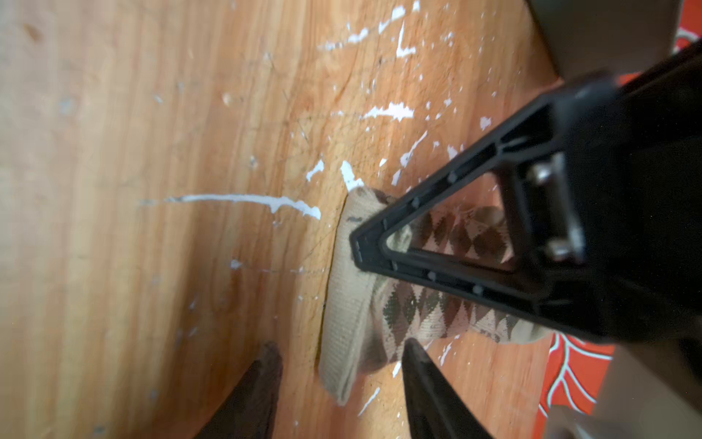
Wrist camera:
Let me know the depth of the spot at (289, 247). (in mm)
Approx. 98 millimeters
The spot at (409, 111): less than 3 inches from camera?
No
